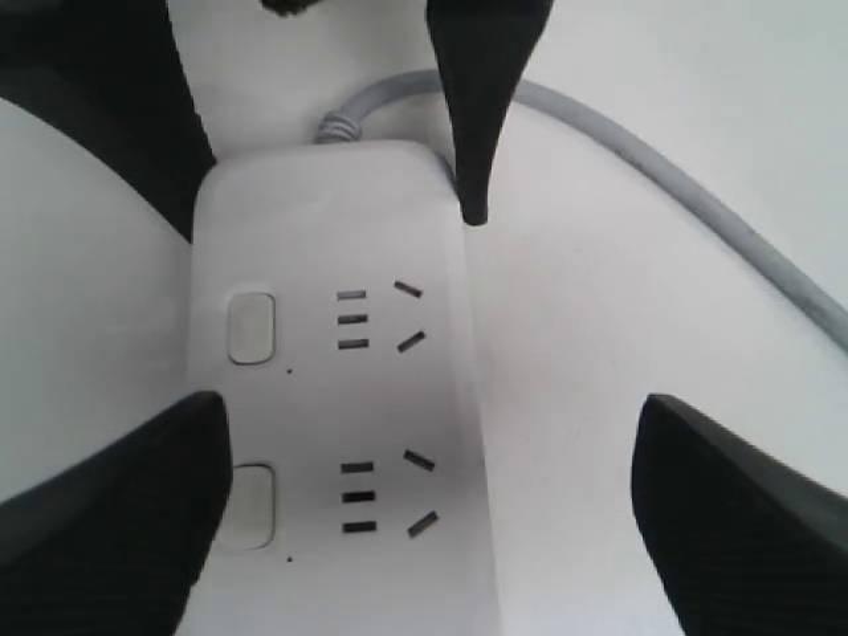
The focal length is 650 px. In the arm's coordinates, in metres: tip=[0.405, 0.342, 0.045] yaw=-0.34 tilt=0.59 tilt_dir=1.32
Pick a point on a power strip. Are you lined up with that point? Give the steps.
Power strip: pixel (345, 399)
Where the gripper would land: (434, 467)
Offset right in the picture ≈ -0.021 m
Offset up in the picture ≈ 0.016 m
Picture right, in the arm's axes = (cos(yaw), sin(yaw)) = (cos(-0.34), sin(-0.34)) = (0.943, -0.333)
Picture up, in the arm's axes = (-sin(yaw), cos(yaw)) = (0.333, 0.943)
Move = offset right * picture right + offset up * picture up = -0.021 * (0.943, -0.333) + 0.016 * (0.333, 0.943) = (-0.014, 0.022) m
New position = tip + move = (0.405, 0.342) + (-0.014, 0.022) = (0.391, 0.364) m
Distance to move = sqrt((-0.014)^2 + 0.022^2) = 0.026 m
Lined up (within 0.02 m)? 0.026 >= 0.02, so no
